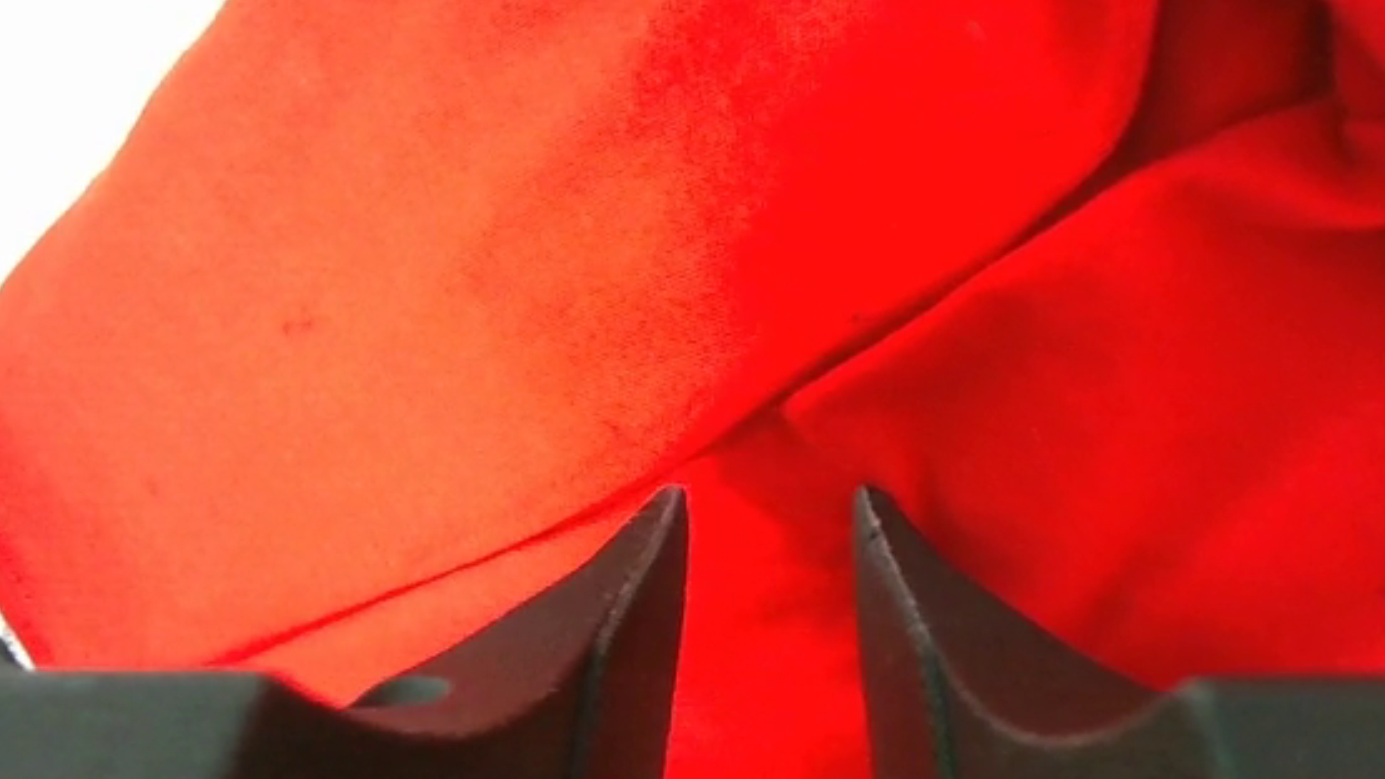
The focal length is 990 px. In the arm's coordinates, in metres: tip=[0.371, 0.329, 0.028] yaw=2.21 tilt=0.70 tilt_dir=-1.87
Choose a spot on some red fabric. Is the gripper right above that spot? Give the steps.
Red fabric: pixel (1053, 156)
Going straight down, the gripper lands at: (794, 485)
Error right in the image ~ 0.038 m
Error up in the image ~ 0.054 m
Image right, in the arm's axes = (cos(yaw), sin(yaw)) = (cos(2.21), sin(2.21)) = (-0.597, 0.803)
Image up, in the arm's axes = (-sin(yaw), cos(yaw)) = (-0.803, -0.597)
Move = error right * image right + error up * image up = 0.038 * (-0.597, 0.803) + 0.054 * (-0.803, -0.597) = (-0.066, -0.002) m
Target = tip + move = (0.371, 0.329) + (-0.066, -0.002) = (0.305, 0.327) m
Distance to move = sqrt((-0.066)**2 + (-0.002)**2) = 0.066 m
Lined up (within 0.02 m)? 0.066 >= 0.02, so no
